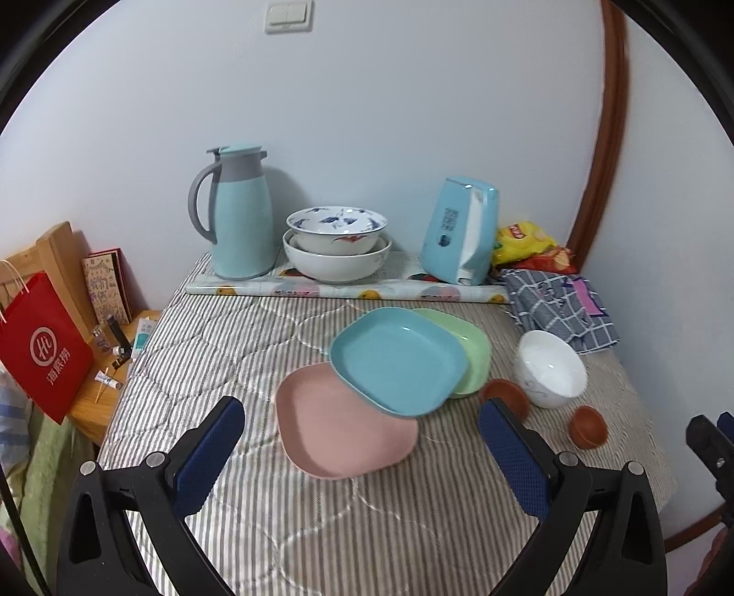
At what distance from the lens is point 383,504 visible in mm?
232

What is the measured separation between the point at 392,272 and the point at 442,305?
129 millimetres

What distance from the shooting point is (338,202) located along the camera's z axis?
55.9 centimetres

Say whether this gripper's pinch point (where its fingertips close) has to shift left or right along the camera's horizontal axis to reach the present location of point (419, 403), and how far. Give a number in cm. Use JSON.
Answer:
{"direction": "right", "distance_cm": 6.0}

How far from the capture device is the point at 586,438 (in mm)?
281

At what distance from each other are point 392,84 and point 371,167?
18.9 cm

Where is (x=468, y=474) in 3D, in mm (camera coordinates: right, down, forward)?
(117, 172, 260)

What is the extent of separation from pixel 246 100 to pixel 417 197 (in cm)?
42.2

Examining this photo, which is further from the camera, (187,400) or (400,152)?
(400,152)

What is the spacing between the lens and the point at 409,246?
641mm

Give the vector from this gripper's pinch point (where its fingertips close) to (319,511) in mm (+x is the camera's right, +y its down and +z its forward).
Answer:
(-40, 150, 90)

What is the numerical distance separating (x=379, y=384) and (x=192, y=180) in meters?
0.565

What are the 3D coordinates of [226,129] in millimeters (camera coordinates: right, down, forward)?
(-272, -382, 425)

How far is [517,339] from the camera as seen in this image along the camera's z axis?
0.436 m

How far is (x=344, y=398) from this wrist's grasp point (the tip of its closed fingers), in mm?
201

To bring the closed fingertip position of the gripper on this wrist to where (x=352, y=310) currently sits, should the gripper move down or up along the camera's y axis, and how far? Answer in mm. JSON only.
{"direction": "up", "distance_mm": 48}

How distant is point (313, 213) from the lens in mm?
536

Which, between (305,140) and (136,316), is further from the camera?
(136,316)

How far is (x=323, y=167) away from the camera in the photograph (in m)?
0.508

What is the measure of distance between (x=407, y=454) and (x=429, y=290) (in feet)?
0.984

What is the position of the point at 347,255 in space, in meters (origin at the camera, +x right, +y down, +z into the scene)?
(-0.023, -0.102, 0.448)

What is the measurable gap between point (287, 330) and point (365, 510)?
27.1cm

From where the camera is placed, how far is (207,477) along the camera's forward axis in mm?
73

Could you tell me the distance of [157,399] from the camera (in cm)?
28.3

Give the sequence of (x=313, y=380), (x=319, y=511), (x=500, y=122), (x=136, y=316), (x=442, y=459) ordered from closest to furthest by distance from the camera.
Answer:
(x=319, y=511) < (x=442, y=459) < (x=313, y=380) < (x=500, y=122) < (x=136, y=316)

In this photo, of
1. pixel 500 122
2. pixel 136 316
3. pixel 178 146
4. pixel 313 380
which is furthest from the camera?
pixel 136 316

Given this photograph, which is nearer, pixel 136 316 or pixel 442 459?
pixel 442 459
